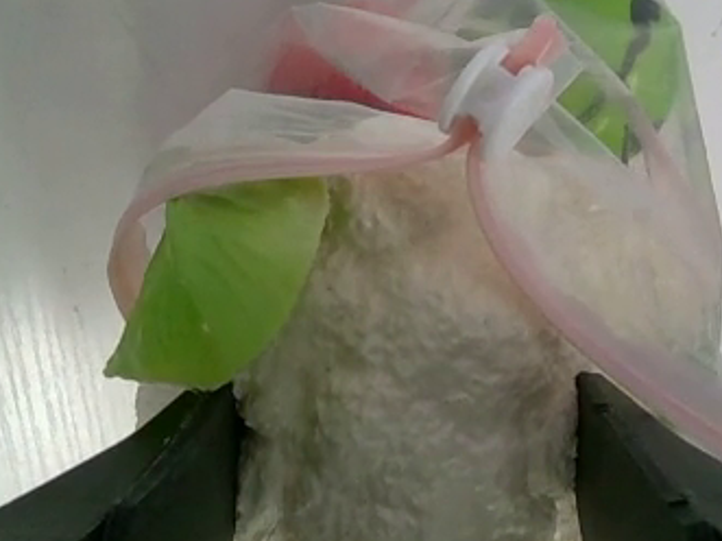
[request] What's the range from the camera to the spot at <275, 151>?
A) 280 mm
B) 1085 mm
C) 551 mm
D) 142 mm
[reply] D
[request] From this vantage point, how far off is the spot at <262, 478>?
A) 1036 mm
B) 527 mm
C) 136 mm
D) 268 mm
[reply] C
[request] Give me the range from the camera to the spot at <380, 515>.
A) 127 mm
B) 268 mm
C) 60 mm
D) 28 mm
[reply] A
